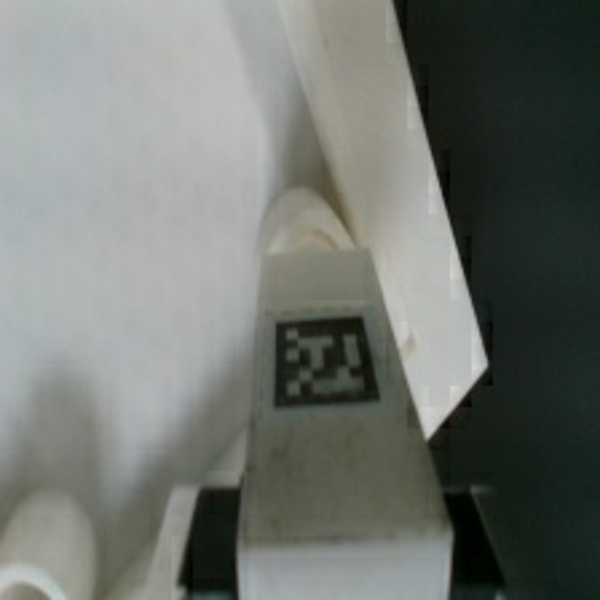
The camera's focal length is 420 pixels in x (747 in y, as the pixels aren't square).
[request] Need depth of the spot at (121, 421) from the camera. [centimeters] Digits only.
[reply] 15.9
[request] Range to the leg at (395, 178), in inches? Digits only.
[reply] 5.2
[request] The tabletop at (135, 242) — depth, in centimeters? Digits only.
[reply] 14.9
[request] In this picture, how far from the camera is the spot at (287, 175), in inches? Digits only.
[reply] 6.0
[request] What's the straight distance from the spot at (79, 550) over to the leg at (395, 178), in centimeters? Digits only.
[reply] 13.4
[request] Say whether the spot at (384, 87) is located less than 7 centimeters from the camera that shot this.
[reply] no
